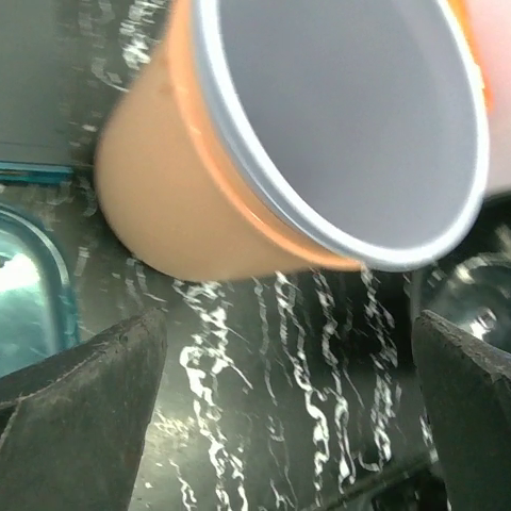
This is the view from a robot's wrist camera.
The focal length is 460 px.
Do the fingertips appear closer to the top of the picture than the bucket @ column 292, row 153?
no
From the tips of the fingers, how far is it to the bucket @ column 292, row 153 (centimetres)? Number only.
33.5
